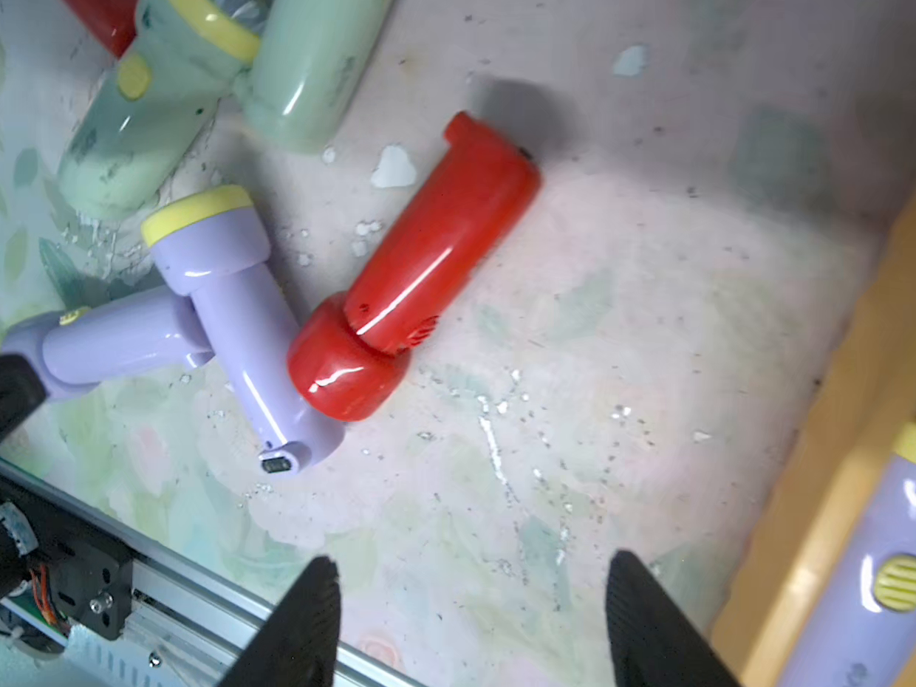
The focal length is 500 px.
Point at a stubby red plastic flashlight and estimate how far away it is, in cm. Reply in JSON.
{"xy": [347, 361], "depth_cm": 19.4}
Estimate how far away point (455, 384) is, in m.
0.228
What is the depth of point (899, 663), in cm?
15.7
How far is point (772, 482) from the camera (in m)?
0.194
